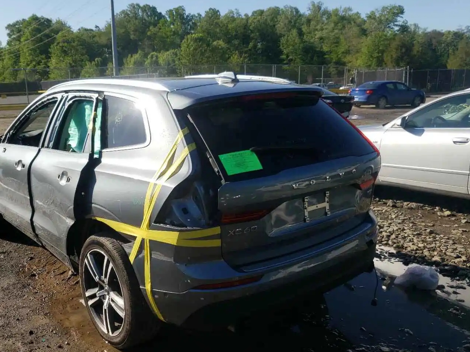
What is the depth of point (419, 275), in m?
4.145
